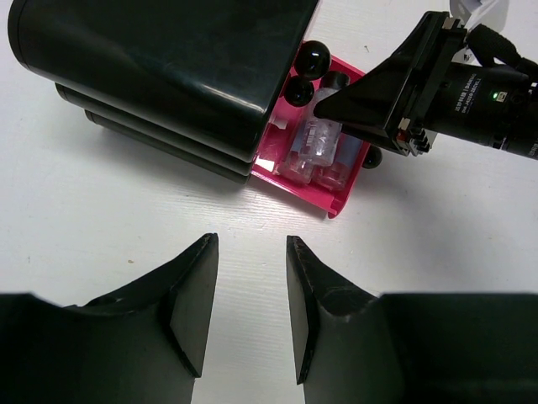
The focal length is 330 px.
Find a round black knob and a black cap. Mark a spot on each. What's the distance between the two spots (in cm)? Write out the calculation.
Round black knob: at (313, 61), depth ≈ 26.8 cm
Black cap: at (337, 80), depth ≈ 32.5 cm
Offset across the image ≈ 3.3 cm
Depth offset = 32.5 − 26.8 = 5.7 cm
Distance = √(offset across the image² + depth offset²) = √(3.3² + 5.7²) = 6.6 cm
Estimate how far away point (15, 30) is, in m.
0.24
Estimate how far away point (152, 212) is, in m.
0.39
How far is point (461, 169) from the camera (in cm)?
43.7
